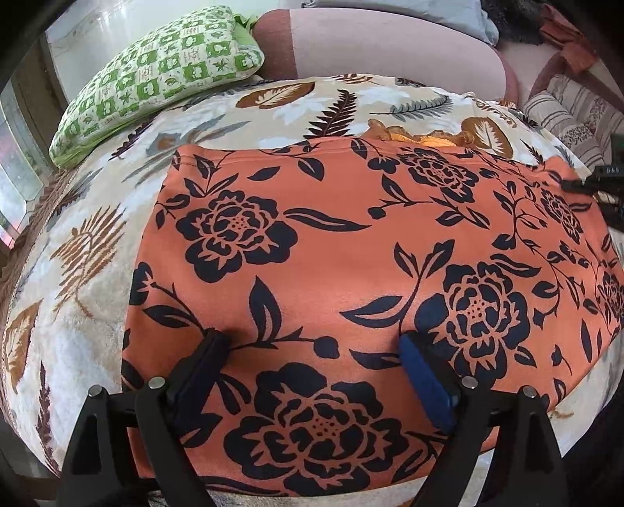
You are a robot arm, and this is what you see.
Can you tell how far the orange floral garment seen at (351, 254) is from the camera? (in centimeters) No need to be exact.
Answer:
13 cm
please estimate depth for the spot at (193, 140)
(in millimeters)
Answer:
259 mm
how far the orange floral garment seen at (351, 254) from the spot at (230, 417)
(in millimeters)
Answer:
104 mm
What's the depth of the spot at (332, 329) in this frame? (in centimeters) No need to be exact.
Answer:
11 cm
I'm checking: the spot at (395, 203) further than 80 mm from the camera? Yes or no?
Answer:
yes
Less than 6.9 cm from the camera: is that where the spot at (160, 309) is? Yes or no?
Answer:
no
